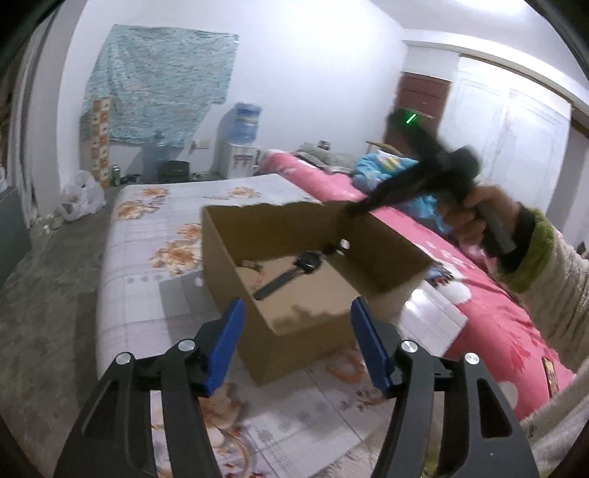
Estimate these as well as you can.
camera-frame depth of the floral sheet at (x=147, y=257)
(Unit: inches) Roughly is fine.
About 13 in.
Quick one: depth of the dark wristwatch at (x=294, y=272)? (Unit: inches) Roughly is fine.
About 16 in.
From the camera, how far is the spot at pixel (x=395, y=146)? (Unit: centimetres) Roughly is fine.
About 273 cm.
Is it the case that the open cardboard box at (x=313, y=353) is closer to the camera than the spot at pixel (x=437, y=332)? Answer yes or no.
Yes.
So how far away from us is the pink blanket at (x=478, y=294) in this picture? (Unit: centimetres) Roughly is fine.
About 43 cm.
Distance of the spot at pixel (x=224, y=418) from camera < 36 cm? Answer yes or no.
Yes.
